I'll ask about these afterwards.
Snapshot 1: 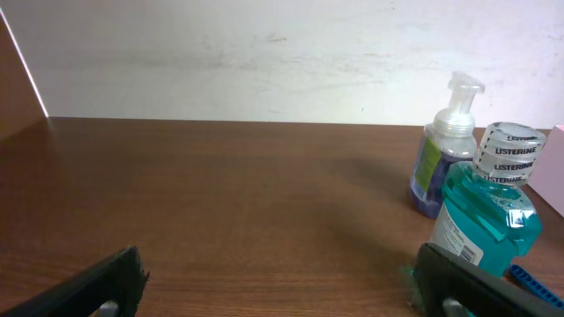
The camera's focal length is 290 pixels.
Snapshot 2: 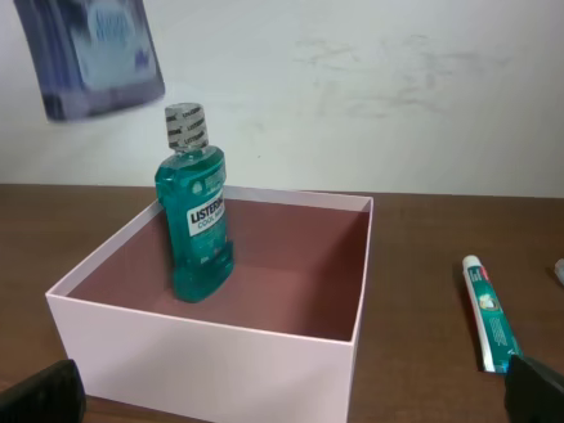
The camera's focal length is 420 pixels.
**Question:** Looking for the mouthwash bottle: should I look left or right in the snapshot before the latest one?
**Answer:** right

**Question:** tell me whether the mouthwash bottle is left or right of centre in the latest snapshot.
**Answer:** left

